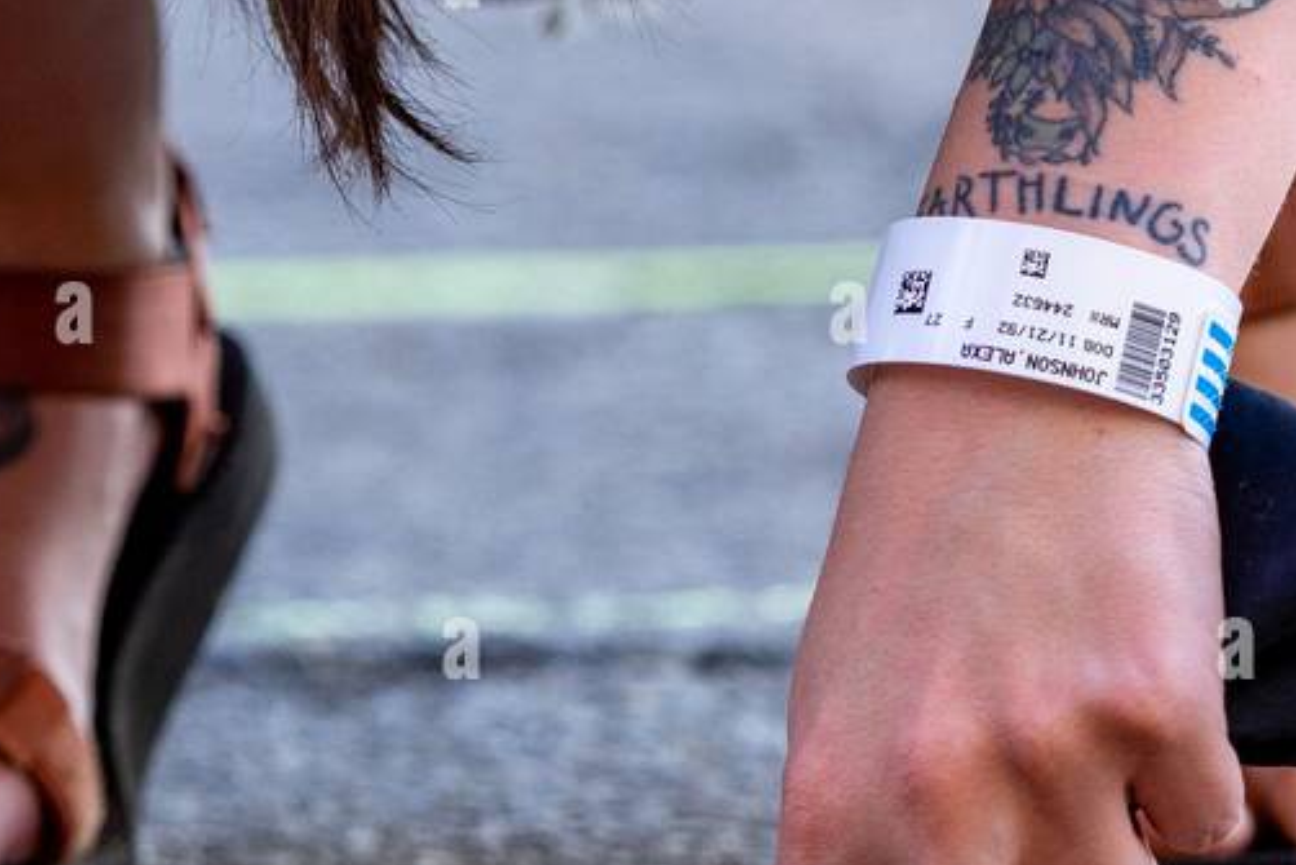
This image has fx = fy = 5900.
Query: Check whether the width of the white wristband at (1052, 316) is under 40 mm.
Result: Yes
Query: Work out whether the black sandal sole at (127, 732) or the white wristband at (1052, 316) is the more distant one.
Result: The black sandal sole
